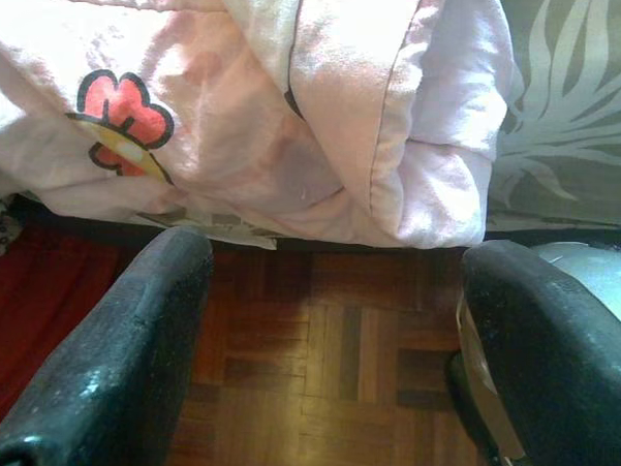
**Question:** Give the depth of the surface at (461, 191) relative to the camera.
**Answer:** Depth: 17.9 cm.

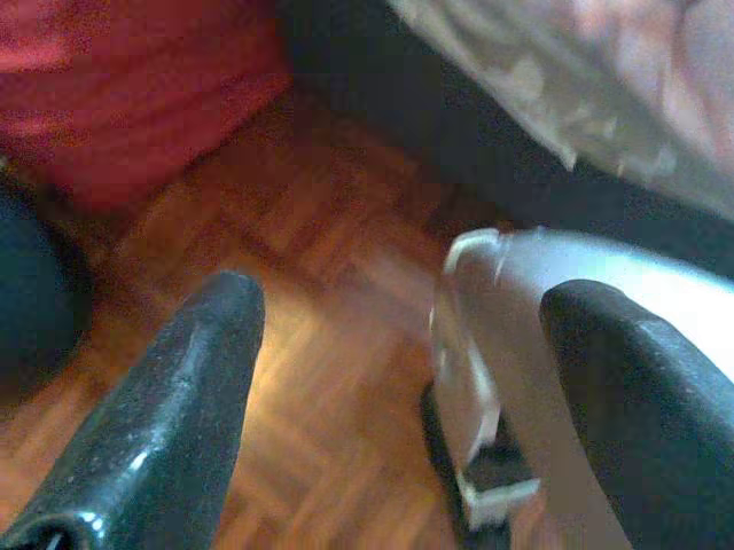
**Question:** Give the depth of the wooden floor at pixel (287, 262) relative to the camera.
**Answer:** Depth: 58.9 cm.

